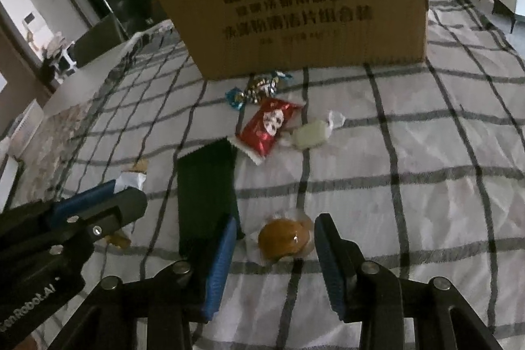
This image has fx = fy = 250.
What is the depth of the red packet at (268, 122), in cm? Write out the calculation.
Physical span: about 5.1 cm
Endpoints: (244, 151), (287, 101)
Span in the image = sqrt((287 - 244)^2 + (151 - 101)^2) = 66 px
Distance from the camera = focal length * physical span / span in the image = 250 * 5.1 / 66 = 19.3 cm
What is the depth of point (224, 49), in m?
0.225
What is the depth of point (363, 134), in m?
0.169
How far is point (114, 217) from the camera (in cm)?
10.2
